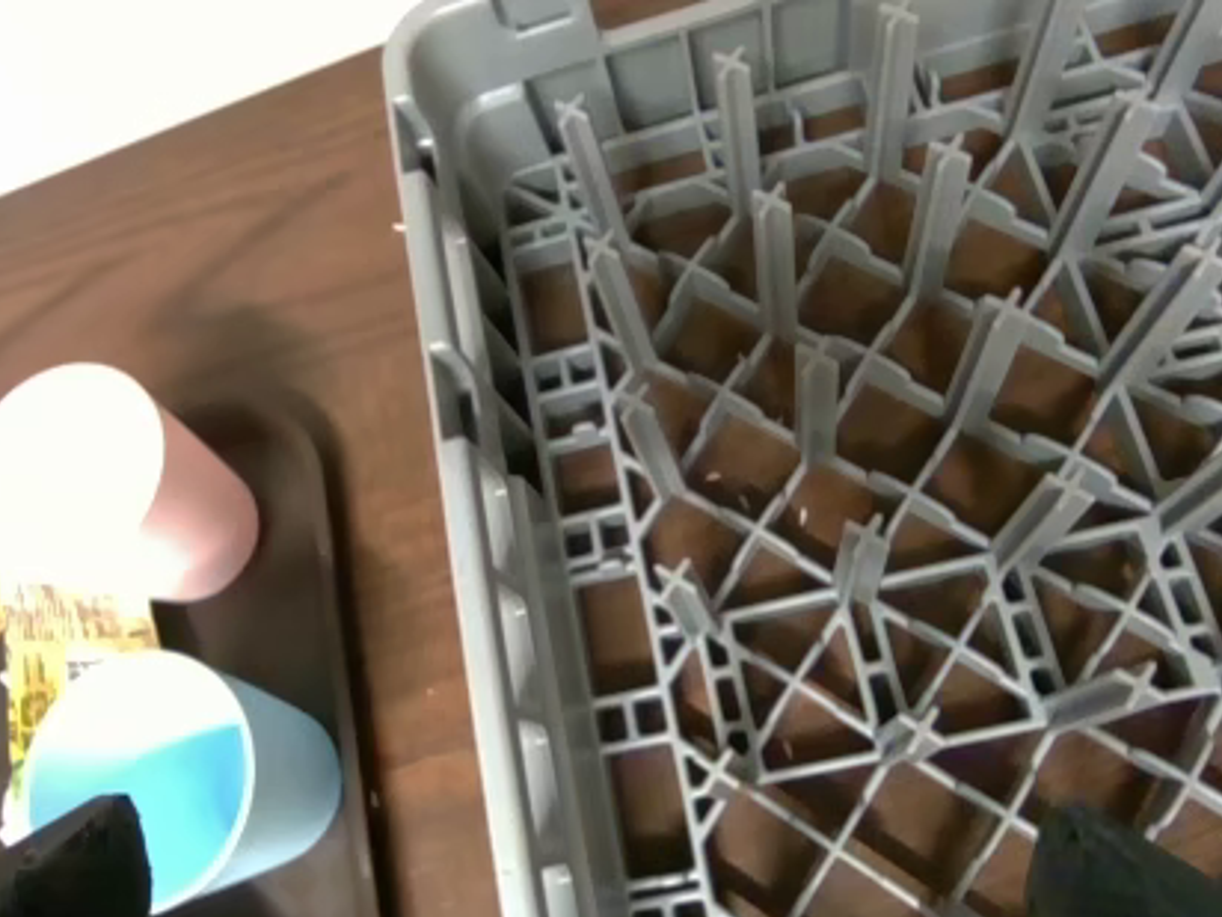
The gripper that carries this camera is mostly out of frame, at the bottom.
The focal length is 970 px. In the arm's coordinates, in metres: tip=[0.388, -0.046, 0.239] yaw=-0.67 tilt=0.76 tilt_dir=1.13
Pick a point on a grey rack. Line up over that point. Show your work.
Grey rack: pixel (989, 327)
Going straight down, the gripper lands at: (755, 852)
Gap right in the picture: about 0.078 m
Gap up in the picture: about 0.142 m
Picture right, in the arm's axes = (cos(yaw), sin(yaw)) = (cos(-0.67), sin(-0.67)) = (0.784, -0.621)
Picture up, in the arm's axes = (-sin(yaw), cos(yaw)) = (0.621, 0.784)
Move = gap right * picture right + gap up * picture up = 0.078 * (0.784, -0.621) + 0.142 * (0.621, 0.784) = (0.149, 0.063) m
New position = tip + move = (0.388, -0.046) + (0.149, 0.063) = (0.537, 0.017) m
Distance to move = sqrt(0.149^2 + 0.063^2) = 0.162 m
Lined up already (within 0.02 m)? 0.162 >= 0.02, so no
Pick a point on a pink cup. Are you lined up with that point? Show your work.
Pink cup: pixel (108, 505)
Going straight down, the gripper lands at: (755, 852)
Gap right in the picture: about -0.197 m
Gap up in the picture: about 0.105 m
Picture right, in the arm's axes = (cos(yaw), sin(yaw)) = (cos(-0.67), sin(-0.67)) = (0.784, -0.621)
Picture up, in the arm's axes = (-sin(yaw), cos(yaw)) = (0.621, 0.784)
Move = gap right * picture right + gap up * picture up = -0.197 * (0.784, -0.621) + 0.105 * (0.621, 0.784) = (-0.089, 0.205) m
New position = tip + move = (0.388, -0.046) + (-0.089, 0.205) = (0.299, 0.159) m
Distance to move = sqrt((-0.089)^2 + 0.205^2) = 0.223 m
Lined up (within 0.02 m)? 0.223 >= 0.02, so no
